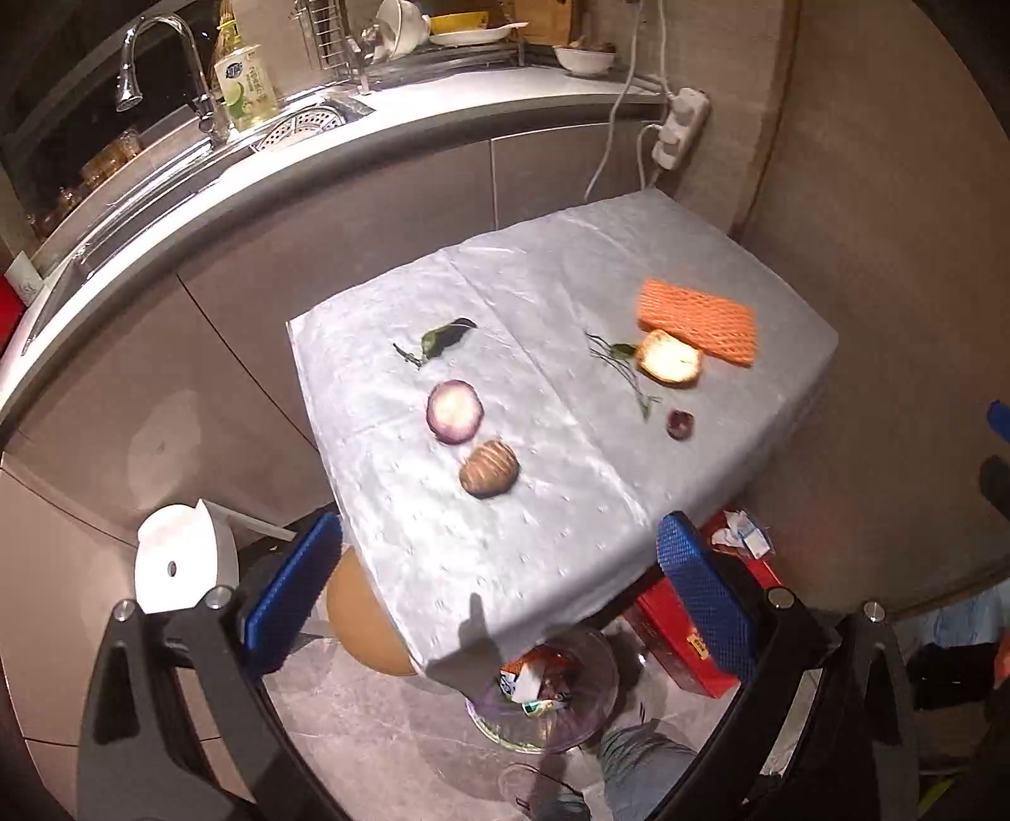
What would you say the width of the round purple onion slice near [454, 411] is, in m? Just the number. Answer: 0.048
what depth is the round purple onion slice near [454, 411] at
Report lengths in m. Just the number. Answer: 0.304
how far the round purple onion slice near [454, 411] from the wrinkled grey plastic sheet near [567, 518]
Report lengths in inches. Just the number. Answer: 4.7
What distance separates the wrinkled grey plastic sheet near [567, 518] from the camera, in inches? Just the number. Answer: 10.7
